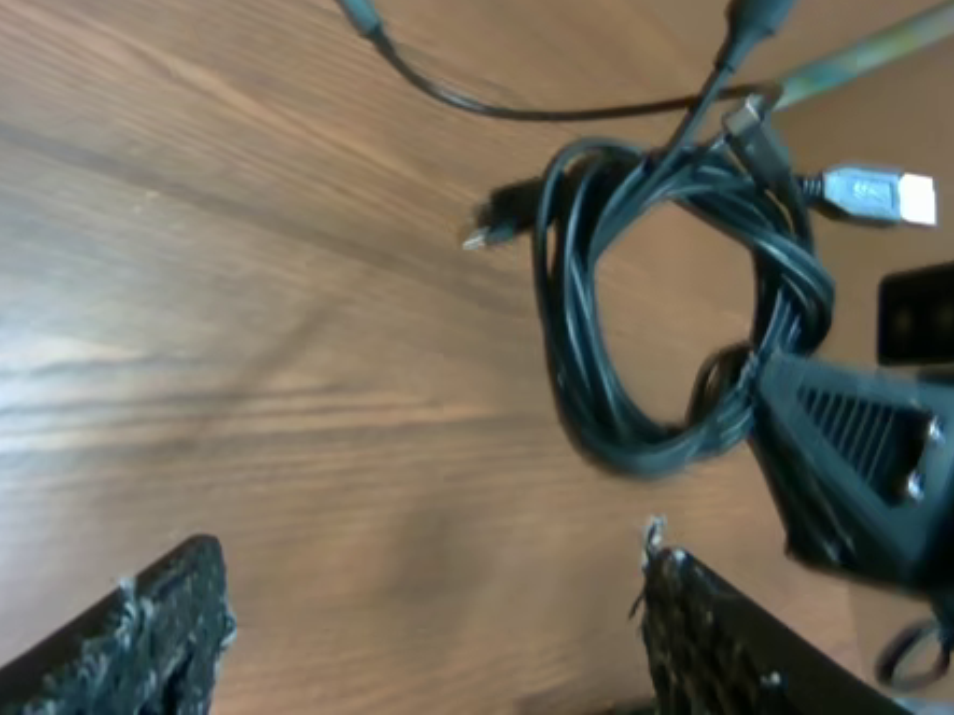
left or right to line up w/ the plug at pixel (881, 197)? right
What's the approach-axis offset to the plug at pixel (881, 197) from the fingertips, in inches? 5.6
